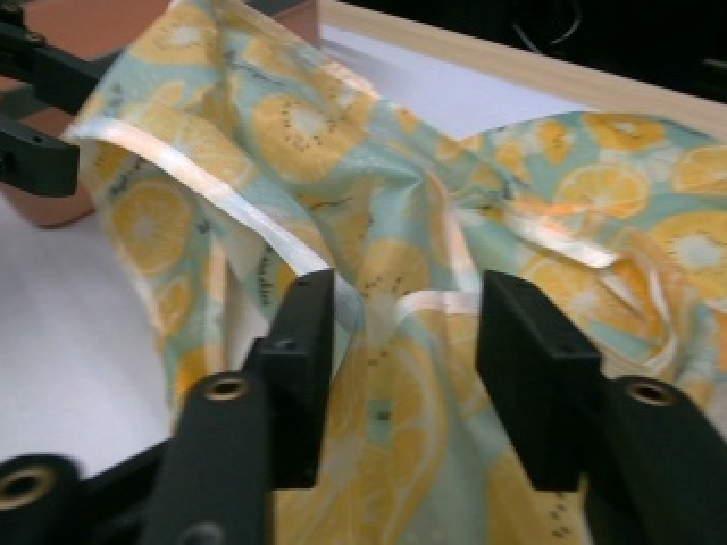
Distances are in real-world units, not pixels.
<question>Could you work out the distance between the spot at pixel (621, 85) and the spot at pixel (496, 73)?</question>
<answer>Roughly 9.1 cm</answer>
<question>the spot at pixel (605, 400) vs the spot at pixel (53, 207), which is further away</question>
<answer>The spot at pixel (53, 207)</answer>
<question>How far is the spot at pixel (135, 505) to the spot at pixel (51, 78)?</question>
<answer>Roughly 21.0 cm</answer>
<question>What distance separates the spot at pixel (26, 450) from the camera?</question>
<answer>Roughly 21.1 cm</answer>
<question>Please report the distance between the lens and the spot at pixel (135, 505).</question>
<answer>Roughly 6.2 cm</answer>
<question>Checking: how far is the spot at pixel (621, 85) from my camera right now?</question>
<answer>Roughly 36.0 cm</answer>
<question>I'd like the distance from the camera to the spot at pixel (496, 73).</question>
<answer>Roughly 39.1 cm</answer>
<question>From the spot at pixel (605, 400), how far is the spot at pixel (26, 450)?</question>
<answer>Roughly 23.7 cm</answer>
